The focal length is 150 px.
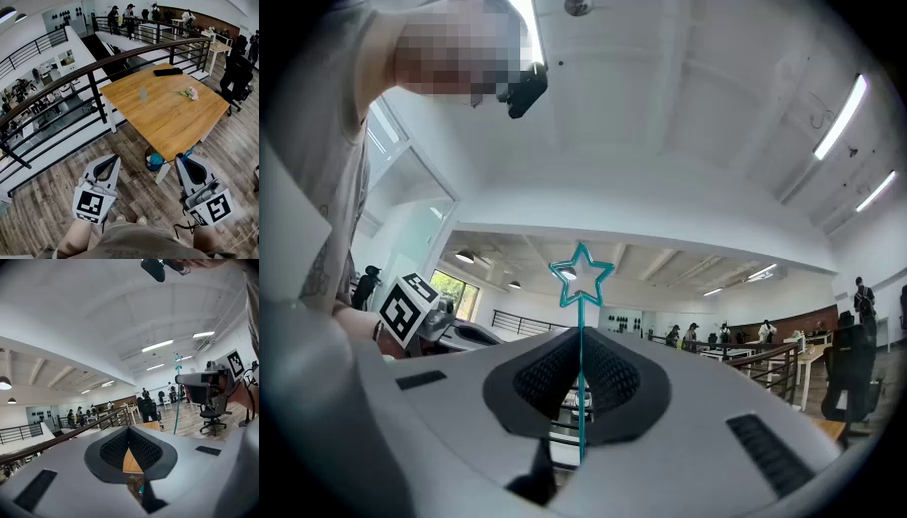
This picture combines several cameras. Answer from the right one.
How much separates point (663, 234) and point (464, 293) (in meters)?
7.591

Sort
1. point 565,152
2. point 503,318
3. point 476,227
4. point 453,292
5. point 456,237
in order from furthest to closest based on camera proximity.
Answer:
point 503,318
point 453,292
point 456,237
point 565,152
point 476,227

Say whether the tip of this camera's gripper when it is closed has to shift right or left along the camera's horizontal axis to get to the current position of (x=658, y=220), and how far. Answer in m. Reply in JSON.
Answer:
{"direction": "right", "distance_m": 0.773}

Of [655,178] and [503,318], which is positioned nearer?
[655,178]

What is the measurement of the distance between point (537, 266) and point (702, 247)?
633.4cm

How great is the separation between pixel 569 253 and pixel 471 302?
5.165 metres

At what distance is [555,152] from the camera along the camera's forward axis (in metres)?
2.134

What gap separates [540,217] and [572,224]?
0.375 meters

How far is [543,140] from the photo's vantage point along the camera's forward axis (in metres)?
2.022

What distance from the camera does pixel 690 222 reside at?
144.1cm

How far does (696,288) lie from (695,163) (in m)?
6.329

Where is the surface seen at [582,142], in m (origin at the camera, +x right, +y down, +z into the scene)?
(-0.029, -1.775, 2.064)

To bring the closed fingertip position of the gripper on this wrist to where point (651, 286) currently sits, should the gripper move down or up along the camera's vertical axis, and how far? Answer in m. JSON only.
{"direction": "down", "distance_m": 1.341}

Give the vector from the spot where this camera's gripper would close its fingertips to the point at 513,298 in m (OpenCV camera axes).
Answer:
(-3.483, 2.028, 6.923)

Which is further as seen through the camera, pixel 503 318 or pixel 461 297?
pixel 503 318

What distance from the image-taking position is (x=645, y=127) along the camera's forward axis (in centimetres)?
171.1

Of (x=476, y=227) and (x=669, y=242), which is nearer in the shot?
(x=669, y=242)

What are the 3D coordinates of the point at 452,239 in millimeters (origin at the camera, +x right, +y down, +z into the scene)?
(-4594, -579, 4326)

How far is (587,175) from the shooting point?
182.5 cm

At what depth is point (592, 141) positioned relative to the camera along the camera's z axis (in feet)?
6.681

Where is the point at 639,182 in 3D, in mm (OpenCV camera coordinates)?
(675, -905, 1722)

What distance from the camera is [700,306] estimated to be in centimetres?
587.1

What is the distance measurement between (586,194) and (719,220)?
1607mm

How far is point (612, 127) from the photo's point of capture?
1.813 m

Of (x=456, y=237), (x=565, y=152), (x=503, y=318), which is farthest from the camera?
(x=503, y=318)

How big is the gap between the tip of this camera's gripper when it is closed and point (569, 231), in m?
1.483

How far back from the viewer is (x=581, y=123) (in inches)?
71.53
